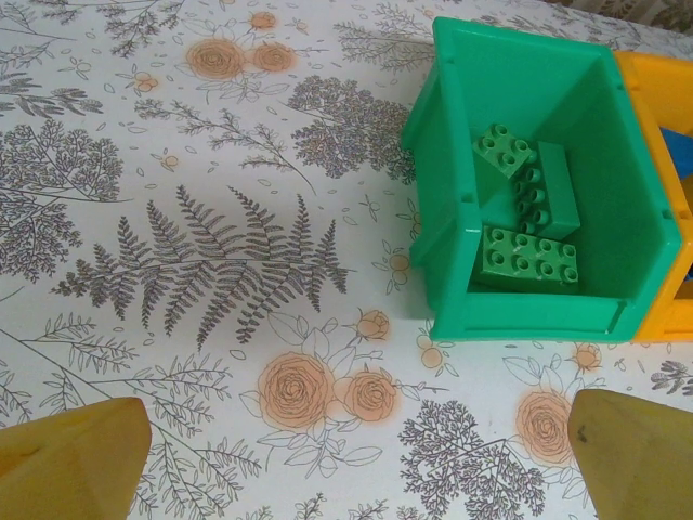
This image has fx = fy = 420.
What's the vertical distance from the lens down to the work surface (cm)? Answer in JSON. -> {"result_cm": 23.5}
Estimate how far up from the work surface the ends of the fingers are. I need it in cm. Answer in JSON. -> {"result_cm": 13.8}
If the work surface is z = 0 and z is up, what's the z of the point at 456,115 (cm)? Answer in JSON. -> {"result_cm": 7.8}
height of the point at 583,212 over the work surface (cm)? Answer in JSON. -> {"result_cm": 3.2}
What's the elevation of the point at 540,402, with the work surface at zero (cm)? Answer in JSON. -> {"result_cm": 0.0}
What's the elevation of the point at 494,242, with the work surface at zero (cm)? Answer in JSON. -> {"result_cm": 2.3}
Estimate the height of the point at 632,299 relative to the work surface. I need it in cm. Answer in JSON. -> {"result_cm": 5.0}
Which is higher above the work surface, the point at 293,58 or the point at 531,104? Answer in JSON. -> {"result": "point at 531,104"}
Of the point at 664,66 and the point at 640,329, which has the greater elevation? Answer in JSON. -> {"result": "point at 664,66"}
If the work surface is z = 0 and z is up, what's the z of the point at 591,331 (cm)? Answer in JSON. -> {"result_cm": 3.2}
